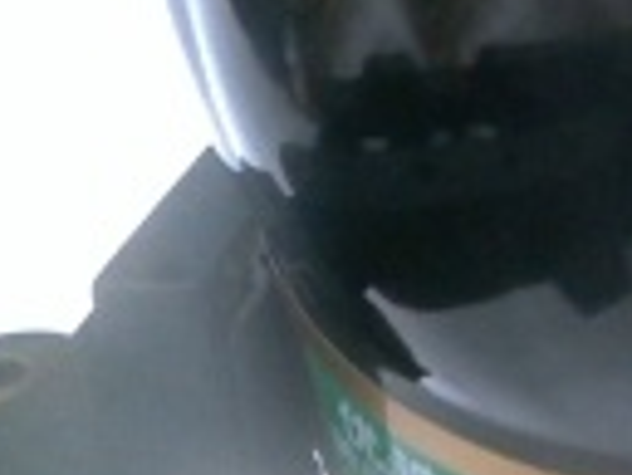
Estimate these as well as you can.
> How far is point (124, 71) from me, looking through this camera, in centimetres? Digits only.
35.0
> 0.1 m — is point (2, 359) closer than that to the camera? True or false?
True.
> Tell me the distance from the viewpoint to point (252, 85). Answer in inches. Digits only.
2.4
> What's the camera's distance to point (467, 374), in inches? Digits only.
2.4
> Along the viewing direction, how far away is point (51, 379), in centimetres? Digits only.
7.2
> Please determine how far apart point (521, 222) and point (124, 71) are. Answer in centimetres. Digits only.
31.0
